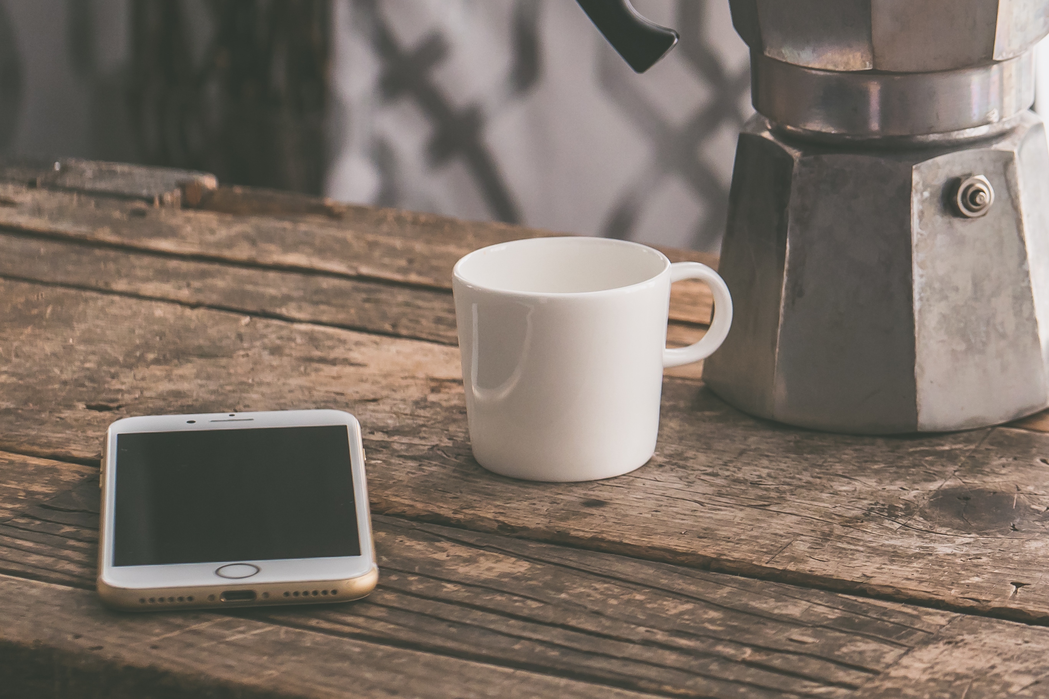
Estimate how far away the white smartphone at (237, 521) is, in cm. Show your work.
Edges: (100, 511), (369, 509)
Physical size across the view ≈ 7.1 cm
Size in pixels = √((369 - 100)² + (511 - 509)²) = 269 px
Focal length ≈ 3920 px
Distance = focal length × physical size / size in pixels = 3920 × 7.1 / 269 = 103.5 cm
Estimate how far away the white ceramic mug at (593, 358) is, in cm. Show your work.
Edges: (457, 327), (730, 327)
Physical size across the view ≈ 7.5 cm
Size in pixels = 730 - 457 = 273 px
Distance = focal length × physical size / size in pixels = 3920 × 7.5 / 273 = 107.7 cm
